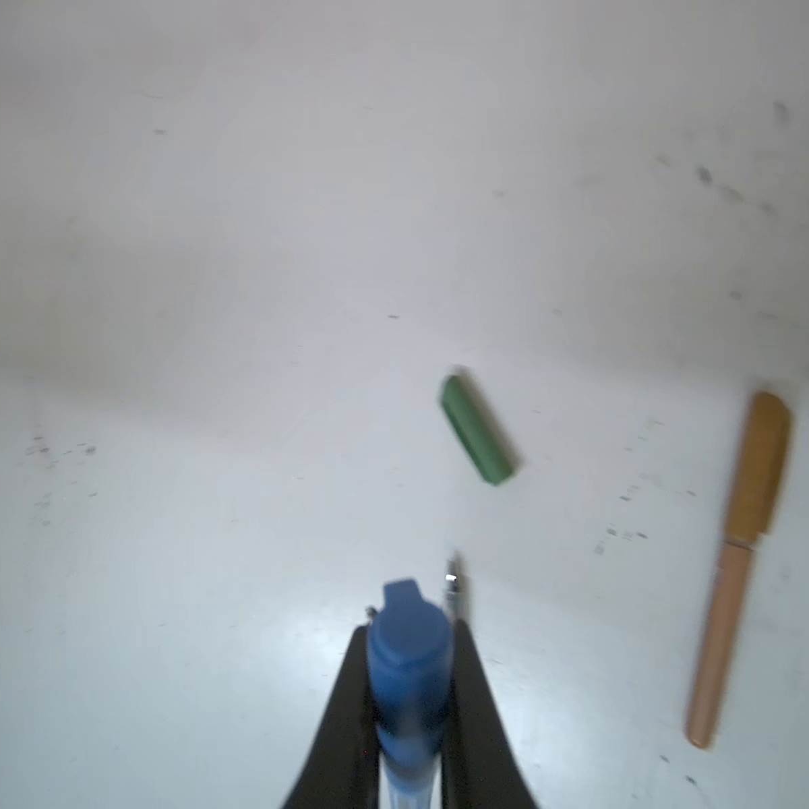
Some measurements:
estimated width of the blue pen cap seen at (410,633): 1.2 cm
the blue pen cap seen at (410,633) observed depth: 6.8 cm
